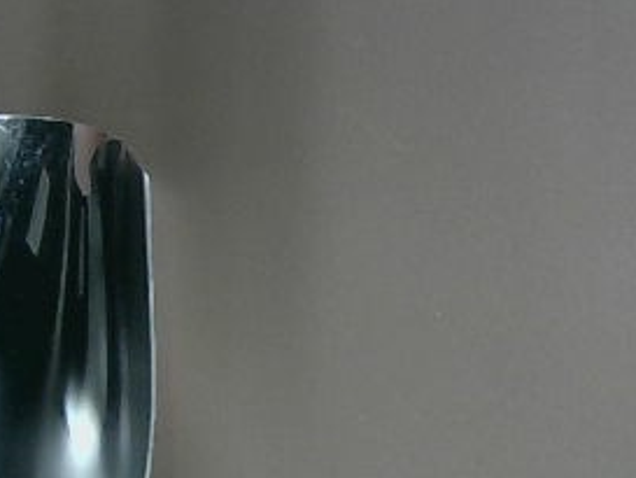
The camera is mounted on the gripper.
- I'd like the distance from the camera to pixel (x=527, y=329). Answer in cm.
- 33.1 cm
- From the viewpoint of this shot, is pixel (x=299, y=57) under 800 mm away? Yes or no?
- yes
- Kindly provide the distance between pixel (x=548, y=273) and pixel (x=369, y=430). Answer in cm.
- 7.4 cm
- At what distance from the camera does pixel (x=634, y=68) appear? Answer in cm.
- 32.8 cm
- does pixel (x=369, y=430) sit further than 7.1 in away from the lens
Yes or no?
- yes
